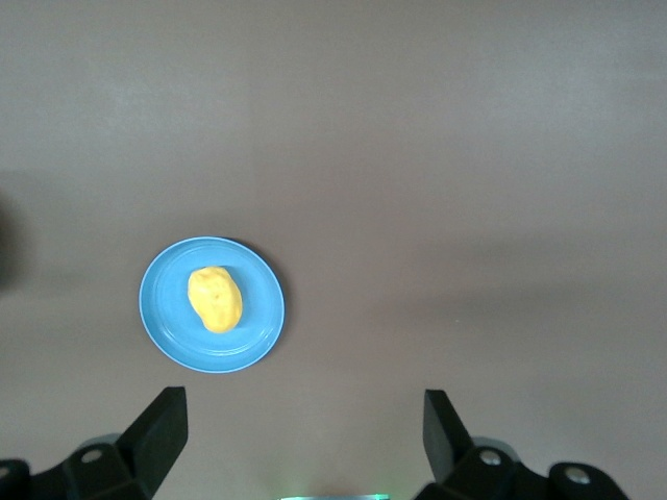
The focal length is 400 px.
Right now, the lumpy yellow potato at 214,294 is 0.380 metres from the gripper tips.
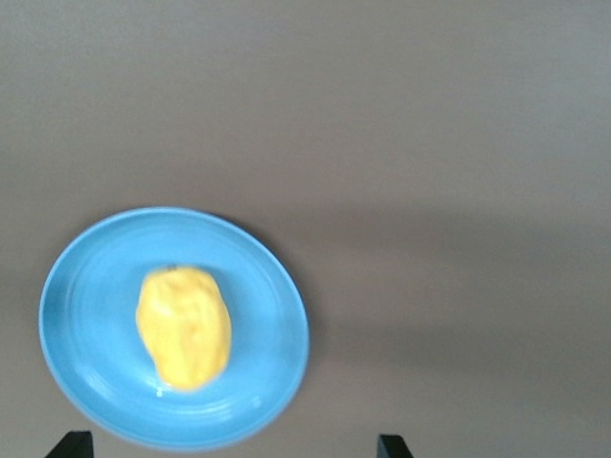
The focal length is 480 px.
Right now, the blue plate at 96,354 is 0.244 metres from the gripper tips.
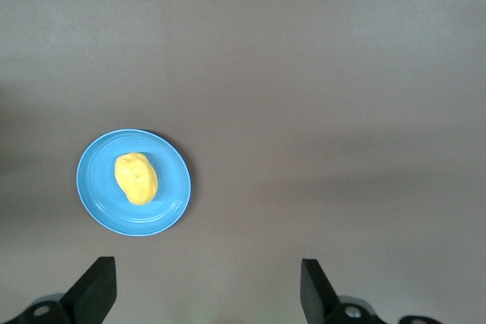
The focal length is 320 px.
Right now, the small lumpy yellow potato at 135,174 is 0.377 metres from the gripper tips.
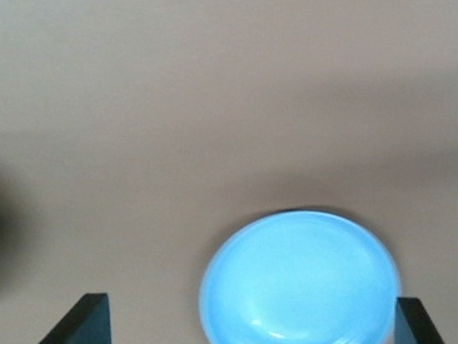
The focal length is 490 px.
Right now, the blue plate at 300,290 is 0.352 metres from the gripper tips.
